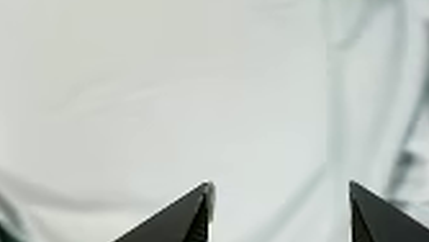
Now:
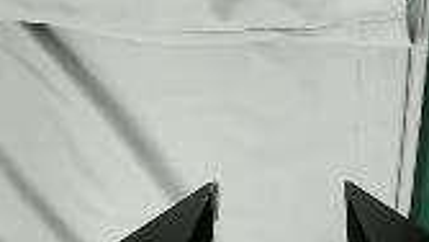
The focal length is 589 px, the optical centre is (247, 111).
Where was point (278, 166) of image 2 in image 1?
hidden
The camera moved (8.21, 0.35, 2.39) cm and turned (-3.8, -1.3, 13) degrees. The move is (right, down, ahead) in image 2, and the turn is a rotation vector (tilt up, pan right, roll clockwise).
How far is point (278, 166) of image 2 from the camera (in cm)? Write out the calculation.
In image 1: hidden, so can't triangulate
Depth by eye ≈ 32.8 cm
